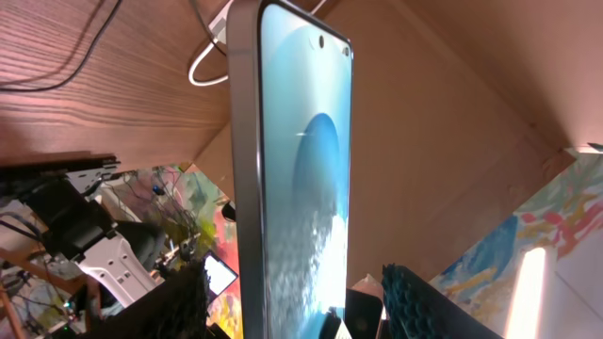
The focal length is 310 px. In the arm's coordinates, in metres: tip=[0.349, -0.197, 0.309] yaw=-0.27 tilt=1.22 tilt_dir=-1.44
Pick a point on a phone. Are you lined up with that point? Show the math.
Phone: pixel (289, 55)
Going straight down, the gripper lands at: (299, 278)
Error right in the image ~ 0.042 m (measured in the arm's xy plane; from this camera angle, the point appears left of the landing spot)
Error up in the image ~ 0.025 m
Image right, in the arm's axes = (cos(yaw), sin(yaw)) = (cos(-0.27), sin(-0.27)) = (0.964, -0.267)
Image up, in the arm's axes = (-sin(yaw), cos(yaw)) = (0.267, 0.964)
Move = error right * image right + error up * image up = 0.042 * (0.964, -0.267) + 0.025 * (0.267, 0.964) = (0.047, 0.013) m
New position = tip + move = (0.349, -0.197) + (0.047, 0.013) = (0.396, -0.184) m
Distance to move = sqrt(0.047**2 + 0.013**2) = 0.049 m
Lined up (within 0.02 m)? 0.049 >= 0.02, so no
